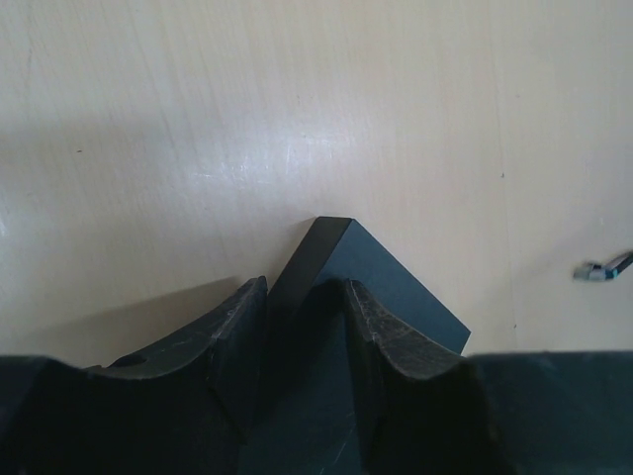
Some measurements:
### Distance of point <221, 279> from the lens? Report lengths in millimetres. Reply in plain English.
Looking through the camera, point <221, 279> is about 144 mm away.

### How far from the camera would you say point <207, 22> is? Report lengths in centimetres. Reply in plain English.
In camera coordinates, point <207, 22> has a depth of 13.3 cm.

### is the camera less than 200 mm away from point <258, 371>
yep

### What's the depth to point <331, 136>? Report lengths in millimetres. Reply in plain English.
Along the camera's viewing axis, point <331, 136> is 165 mm out.

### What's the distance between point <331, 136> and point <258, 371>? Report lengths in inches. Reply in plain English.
The estimated distance from point <258, 371> to point <331, 136> is 3.9 in.

